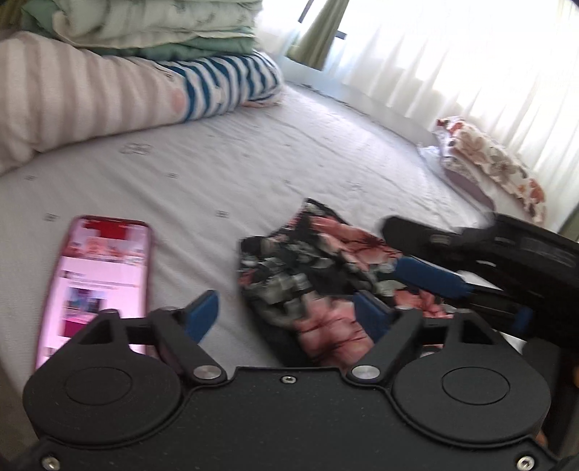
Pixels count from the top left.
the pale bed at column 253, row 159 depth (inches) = 17.3
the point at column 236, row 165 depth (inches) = 15.7
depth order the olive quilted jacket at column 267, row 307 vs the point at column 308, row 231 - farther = not in view
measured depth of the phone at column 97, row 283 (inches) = 6.5
